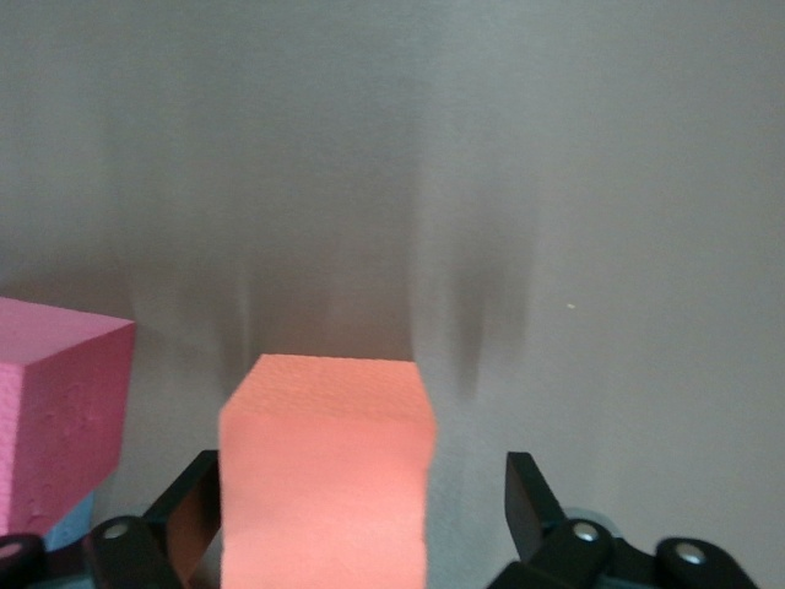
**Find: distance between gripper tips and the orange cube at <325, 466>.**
0.047 m

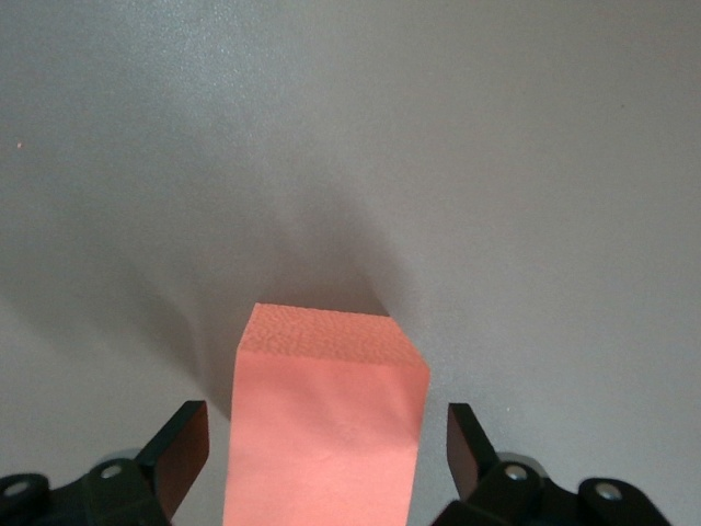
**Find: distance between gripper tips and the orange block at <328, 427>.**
0.037 m

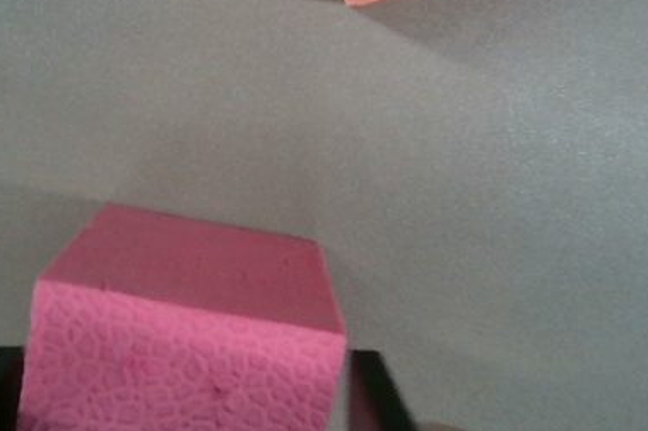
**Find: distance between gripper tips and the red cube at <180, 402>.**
0.041 m

